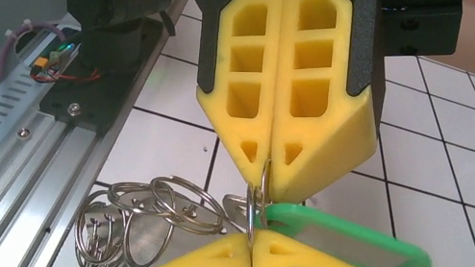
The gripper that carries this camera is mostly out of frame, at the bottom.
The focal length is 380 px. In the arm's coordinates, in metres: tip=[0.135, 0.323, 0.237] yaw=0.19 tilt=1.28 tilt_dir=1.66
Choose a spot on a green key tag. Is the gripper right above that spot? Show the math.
Green key tag: at (350, 243)
Spot straight below the gripper: below the picture
Gap right in the picture ~ 0.025 m
Gap up in the picture ~ 0.005 m
Picture right, in the arm's axes = (cos(yaw), sin(yaw)) = (cos(0.19), sin(0.19)) = (0.982, 0.189)
Picture up, in the arm's axes = (-sin(yaw), cos(yaw)) = (-0.189, 0.982)
Move = gap right * picture right + gap up * picture up = 0.025 * (0.982, 0.189) + 0.005 * (-0.189, 0.982) = (0.024, 0.010) m
Target = tip + move = (0.135, 0.323) + (0.024, 0.010) = (0.159, 0.333) m
Distance to move = sqrt(0.024**2 + 0.010**2) = 0.026 m
Lined up (within 0.02 m)? 0.026 >= 0.02, so no
